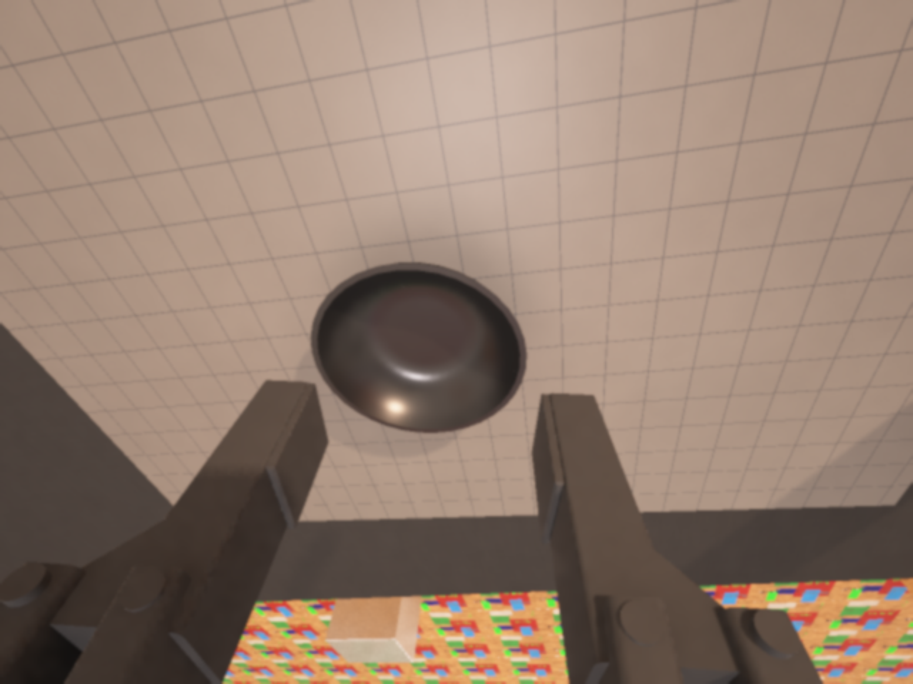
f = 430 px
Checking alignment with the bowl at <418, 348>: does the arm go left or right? left
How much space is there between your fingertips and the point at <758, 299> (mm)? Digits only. 185
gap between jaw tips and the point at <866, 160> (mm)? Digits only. 194
